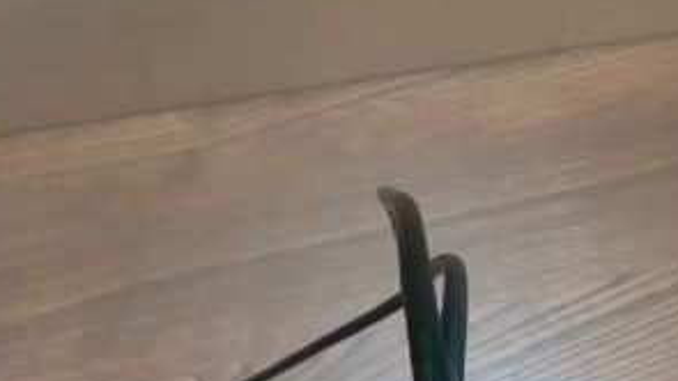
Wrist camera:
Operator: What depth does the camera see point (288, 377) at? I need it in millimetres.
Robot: roughly 582 millimetres
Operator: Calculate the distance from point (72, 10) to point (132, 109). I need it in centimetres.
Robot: roughly 11.9 centimetres
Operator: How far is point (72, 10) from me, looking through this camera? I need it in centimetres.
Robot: roughly 61.1 centimetres
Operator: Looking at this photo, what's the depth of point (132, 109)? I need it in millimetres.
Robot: roughly 711 millimetres
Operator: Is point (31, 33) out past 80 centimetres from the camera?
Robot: nope
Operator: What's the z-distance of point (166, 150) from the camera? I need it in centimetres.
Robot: roughly 69.7 centimetres
